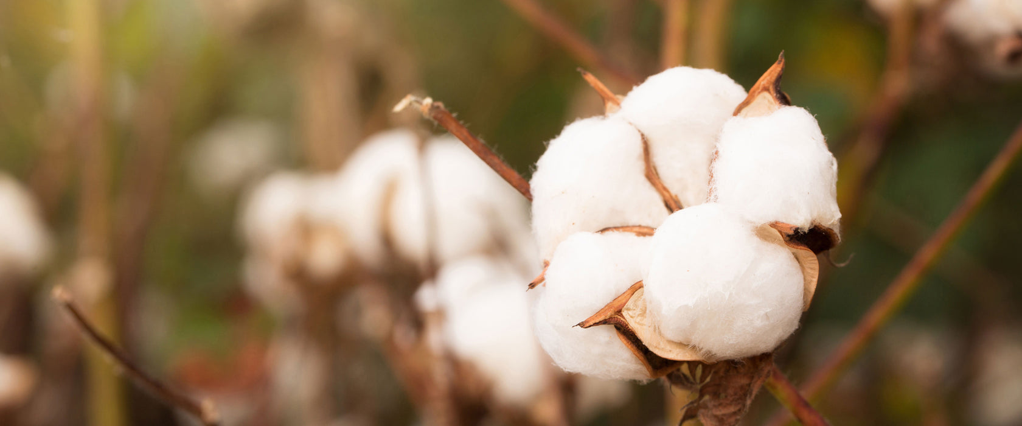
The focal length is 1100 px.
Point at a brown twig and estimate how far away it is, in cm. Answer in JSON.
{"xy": [467, 140], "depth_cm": 23.6}
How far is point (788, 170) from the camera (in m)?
0.223
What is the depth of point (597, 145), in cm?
24.7
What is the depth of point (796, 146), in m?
0.224
